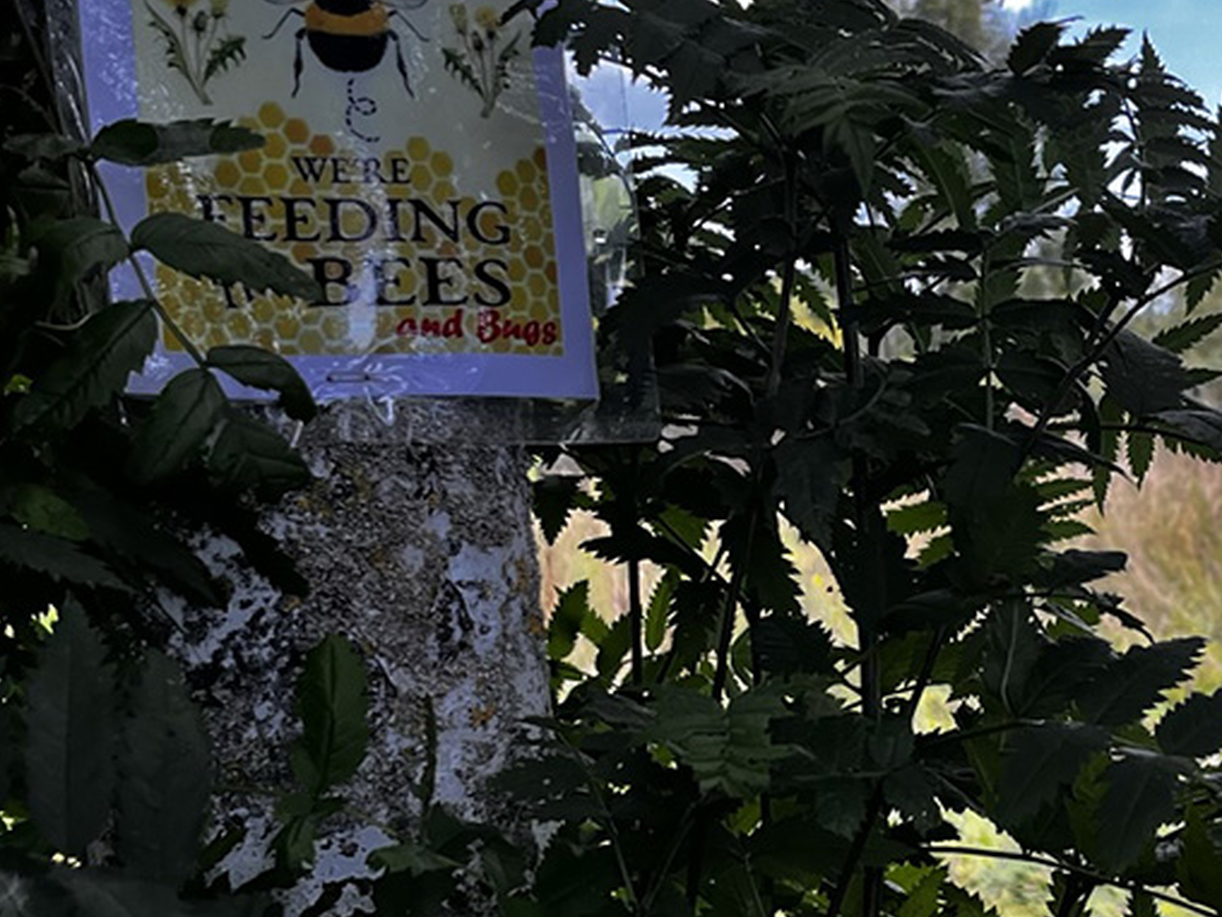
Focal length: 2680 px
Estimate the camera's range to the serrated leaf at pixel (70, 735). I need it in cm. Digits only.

81.8

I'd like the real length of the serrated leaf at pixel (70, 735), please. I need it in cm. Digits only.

7.6

